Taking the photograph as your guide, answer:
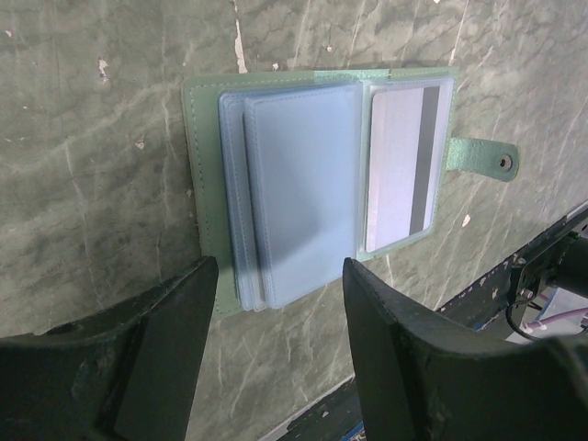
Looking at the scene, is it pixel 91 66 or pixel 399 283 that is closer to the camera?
pixel 91 66

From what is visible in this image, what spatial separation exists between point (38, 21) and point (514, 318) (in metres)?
0.464

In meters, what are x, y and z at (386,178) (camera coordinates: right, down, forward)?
(0.049, -0.023, 0.189)

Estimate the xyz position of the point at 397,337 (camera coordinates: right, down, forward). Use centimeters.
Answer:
(2.3, 2.5, 7.8)

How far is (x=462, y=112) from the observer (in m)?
0.228

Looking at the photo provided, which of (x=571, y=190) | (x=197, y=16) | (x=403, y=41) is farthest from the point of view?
(x=571, y=190)

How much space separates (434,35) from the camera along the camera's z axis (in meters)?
0.190

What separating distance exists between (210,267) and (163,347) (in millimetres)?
51

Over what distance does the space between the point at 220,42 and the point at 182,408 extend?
123 millimetres

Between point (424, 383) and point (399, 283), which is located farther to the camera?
point (399, 283)

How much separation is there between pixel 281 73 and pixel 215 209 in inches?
2.42

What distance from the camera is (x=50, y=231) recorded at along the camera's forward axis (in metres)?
0.117

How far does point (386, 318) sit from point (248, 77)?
0.103m

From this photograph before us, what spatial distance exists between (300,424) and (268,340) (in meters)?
0.083

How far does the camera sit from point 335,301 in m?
0.216

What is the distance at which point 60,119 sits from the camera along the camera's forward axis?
10.8cm

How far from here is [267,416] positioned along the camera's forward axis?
0.704ft

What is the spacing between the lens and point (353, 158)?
16.8 cm

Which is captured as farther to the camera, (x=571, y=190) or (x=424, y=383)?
(x=571, y=190)

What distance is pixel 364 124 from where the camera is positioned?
16.8cm

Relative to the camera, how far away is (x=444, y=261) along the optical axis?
0.277m

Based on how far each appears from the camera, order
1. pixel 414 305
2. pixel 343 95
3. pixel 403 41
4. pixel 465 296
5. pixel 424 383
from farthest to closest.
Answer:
1. pixel 465 296
2. pixel 403 41
3. pixel 343 95
4. pixel 414 305
5. pixel 424 383

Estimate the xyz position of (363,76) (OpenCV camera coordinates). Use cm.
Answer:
(3.3, -6.9, 17.0)
